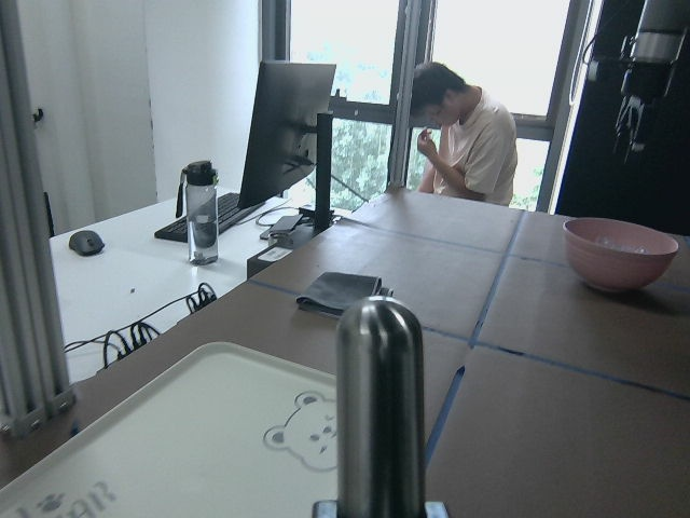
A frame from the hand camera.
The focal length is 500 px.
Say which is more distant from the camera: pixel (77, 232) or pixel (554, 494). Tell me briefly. Between pixel (77, 232) and pixel (554, 494), the one lying at greater depth is pixel (77, 232).
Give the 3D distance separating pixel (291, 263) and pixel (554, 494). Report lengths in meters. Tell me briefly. The real-world distance between pixel (291, 263) and pixel (554, 494) is approximately 0.612 m.
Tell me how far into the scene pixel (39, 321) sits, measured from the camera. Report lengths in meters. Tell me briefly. The z-distance from the camera to pixel (39, 321) is 0.491 m.
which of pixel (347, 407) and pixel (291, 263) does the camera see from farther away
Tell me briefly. Looking at pixel (347, 407) and pixel (291, 263), the one further back is pixel (291, 263).
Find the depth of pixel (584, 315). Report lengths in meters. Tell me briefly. In this image, the depth of pixel (584, 315) is roughly 0.834 m.
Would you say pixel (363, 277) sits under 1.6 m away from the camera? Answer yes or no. yes
